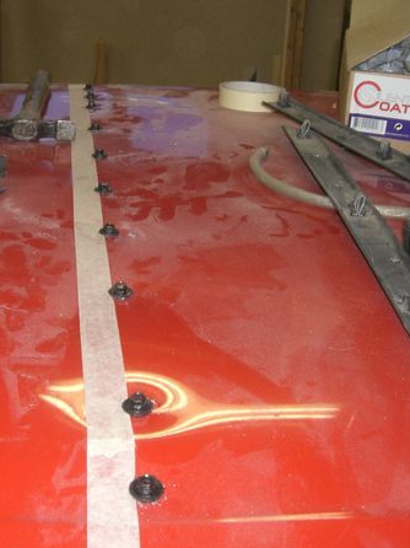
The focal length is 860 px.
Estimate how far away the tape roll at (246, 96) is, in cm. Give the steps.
Edge pixels: (218, 90), (280, 94)
True size ≈ 8.5 cm
Apparent size = √((280 - 218)² + (94 - 90)²) = 62 px
Depth = focal length · true size / apparent size = 860 · 8.5 / 62 = 117.9 cm
